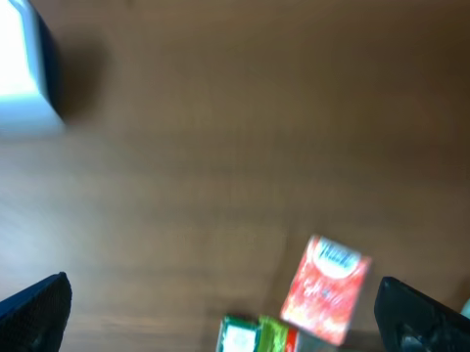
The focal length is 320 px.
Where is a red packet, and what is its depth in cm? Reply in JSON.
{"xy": [320, 302], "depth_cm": 25.8}
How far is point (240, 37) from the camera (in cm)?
36.8
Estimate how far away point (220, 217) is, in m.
0.309
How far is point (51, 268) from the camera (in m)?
0.297
